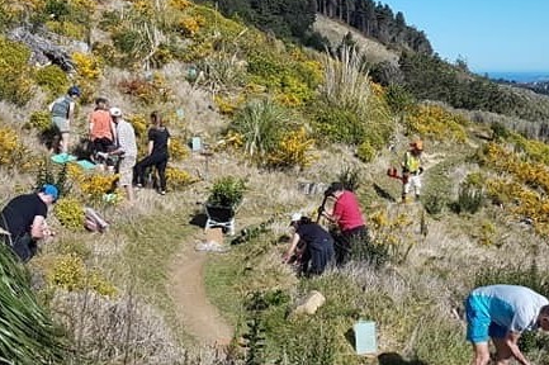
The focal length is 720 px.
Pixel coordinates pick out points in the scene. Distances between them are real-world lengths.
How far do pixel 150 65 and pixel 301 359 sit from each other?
15.5 m

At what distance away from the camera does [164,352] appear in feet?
18.0

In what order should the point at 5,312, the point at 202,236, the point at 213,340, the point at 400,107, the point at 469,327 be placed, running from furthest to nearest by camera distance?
1. the point at 400,107
2. the point at 202,236
3. the point at 213,340
4. the point at 469,327
5. the point at 5,312

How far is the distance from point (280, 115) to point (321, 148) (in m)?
1.27

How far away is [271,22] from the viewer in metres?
65.8

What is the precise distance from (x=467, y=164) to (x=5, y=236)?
16.2 meters

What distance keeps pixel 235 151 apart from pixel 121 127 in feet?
14.0

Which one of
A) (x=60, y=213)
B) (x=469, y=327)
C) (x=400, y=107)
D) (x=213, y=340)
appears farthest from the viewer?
(x=400, y=107)

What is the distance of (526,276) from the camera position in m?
8.90

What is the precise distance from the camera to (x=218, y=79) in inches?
766

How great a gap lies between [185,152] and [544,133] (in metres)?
28.2

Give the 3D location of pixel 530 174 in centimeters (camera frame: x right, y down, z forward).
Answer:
(745, -24, 2040)

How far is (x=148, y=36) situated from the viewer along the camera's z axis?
64.6 ft

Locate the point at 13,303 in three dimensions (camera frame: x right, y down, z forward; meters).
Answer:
(-1.49, 0.70, 4.33)

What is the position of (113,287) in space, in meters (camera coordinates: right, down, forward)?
(-1.63, 1.07, 7.60)

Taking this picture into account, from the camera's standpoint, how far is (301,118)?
18.6 m

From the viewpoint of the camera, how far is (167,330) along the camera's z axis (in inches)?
269

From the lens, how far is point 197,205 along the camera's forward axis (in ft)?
42.1

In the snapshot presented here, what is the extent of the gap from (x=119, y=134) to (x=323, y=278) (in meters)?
4.89

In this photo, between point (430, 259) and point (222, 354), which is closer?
point (222, 354)

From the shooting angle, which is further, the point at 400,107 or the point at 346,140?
the point at 400,107

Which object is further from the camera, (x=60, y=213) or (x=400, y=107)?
(x=400, y=107)

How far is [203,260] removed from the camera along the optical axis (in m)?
10.4
